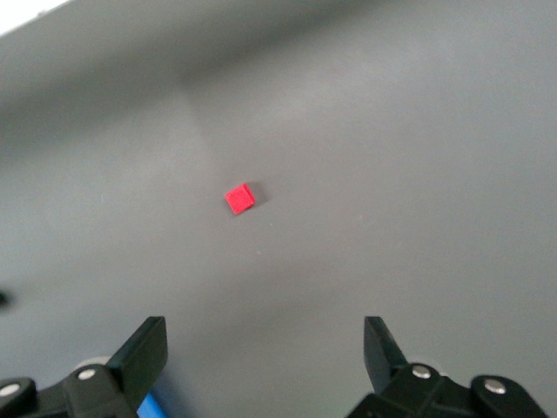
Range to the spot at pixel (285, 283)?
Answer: 23.8 inches.
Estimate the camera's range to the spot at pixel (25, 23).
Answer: 21.8 inches.
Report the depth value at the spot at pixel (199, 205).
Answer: 23.2 inches.
